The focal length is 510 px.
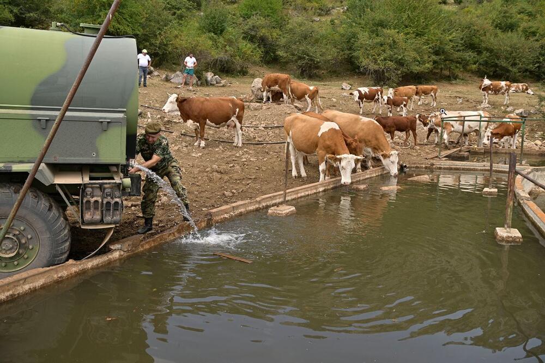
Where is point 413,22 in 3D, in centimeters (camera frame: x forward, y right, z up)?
(3700, 1015, 1145)

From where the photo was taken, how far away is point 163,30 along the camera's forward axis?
30703mm

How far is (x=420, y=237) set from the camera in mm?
8406

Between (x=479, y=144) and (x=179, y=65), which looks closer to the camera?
(x=479, y=144)

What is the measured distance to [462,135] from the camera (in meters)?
20.3

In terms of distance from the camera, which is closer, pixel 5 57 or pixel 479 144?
pixel 5 57

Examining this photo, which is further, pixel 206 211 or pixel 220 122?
pixel 220 122

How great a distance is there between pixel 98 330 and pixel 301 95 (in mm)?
18146

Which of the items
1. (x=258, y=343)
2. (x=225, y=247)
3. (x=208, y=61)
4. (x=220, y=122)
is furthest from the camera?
(x=208, y=61)

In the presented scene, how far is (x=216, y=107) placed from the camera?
15.2 meters

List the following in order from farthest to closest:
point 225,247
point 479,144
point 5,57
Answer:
point 479,144
point 225,247
point 5,57

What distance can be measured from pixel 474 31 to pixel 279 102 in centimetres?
2631

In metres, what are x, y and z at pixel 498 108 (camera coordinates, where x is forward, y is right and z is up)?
(27.92, 12.29, 3.99)

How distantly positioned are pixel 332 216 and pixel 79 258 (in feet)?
15.8

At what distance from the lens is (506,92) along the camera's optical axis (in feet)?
96.1

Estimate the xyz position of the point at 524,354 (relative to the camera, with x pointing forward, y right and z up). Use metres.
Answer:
(4.82, 2.37, -1.62)

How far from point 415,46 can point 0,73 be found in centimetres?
3276

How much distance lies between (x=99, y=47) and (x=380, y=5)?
121 feet

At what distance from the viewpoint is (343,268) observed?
6777 mm

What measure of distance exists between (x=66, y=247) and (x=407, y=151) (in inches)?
582

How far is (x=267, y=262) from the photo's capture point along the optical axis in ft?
22.7

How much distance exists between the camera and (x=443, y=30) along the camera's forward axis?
3981cm

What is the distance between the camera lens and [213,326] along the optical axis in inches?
200
